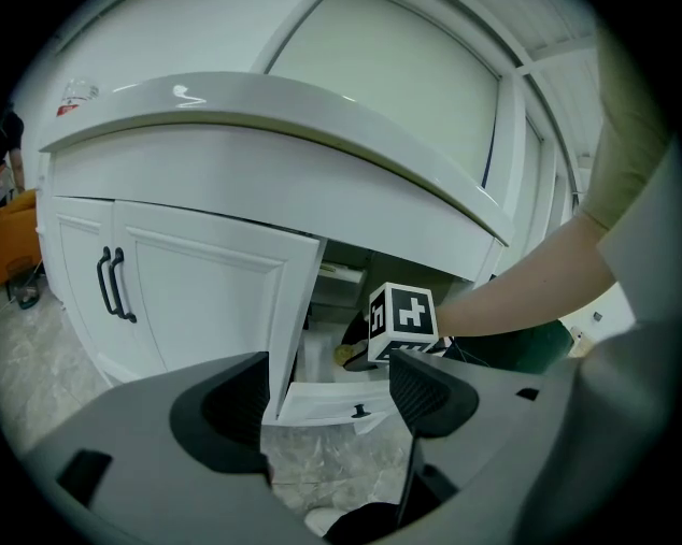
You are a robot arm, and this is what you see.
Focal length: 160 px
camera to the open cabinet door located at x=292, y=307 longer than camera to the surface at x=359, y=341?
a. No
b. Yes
a

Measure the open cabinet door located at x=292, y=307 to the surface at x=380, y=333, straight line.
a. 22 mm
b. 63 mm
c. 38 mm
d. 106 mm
d

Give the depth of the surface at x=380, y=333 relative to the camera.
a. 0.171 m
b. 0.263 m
a

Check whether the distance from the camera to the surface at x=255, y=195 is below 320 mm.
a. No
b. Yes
b

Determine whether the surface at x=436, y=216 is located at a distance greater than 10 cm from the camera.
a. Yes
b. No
a

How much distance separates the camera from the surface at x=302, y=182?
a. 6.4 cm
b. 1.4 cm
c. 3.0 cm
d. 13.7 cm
d

